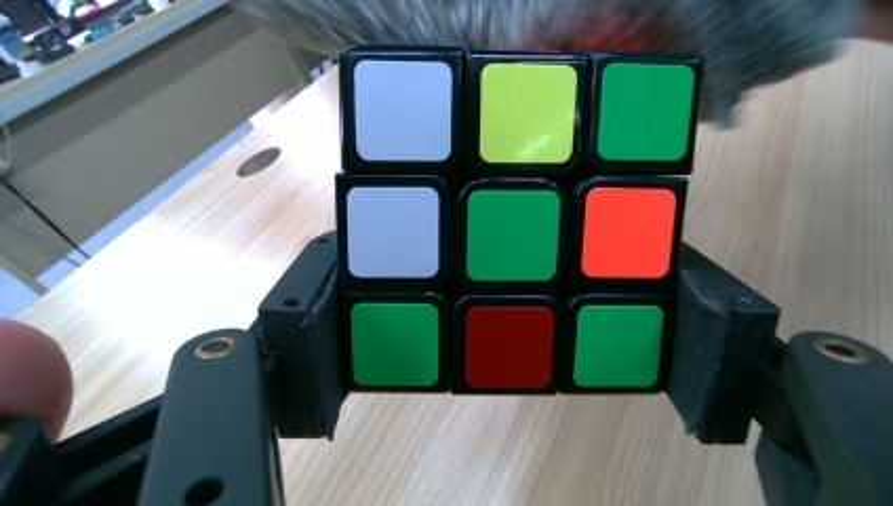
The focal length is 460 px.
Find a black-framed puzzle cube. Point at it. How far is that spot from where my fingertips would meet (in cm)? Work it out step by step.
Where the fingertips would meet: at (486, 260), depth ≈ 11.2 cm
Black-framed puzzle cube: at (519, 152), depth ≈ 7.9 cm
Forward = object depth - fingertip depth = 7.9 - 11.2 = -3.3 cm
Right of the fingertips ≈ 0.3 cm
Down from the fingertips ≈ -1.9 cm
Straight-line distance = √(forward² + right² + down²) = √((-3.3)² + 0.3² + (-1.9)²) = 3.8 cm
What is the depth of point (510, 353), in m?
0.084
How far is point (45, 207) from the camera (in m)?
1.197
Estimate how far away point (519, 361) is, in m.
0.085
